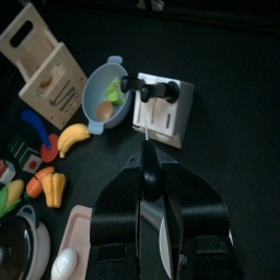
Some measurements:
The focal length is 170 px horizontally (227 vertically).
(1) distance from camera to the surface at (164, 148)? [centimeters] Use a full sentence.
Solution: Relative to the camera, the surface at (164, 148) sits at a depth of 37.6 cm.
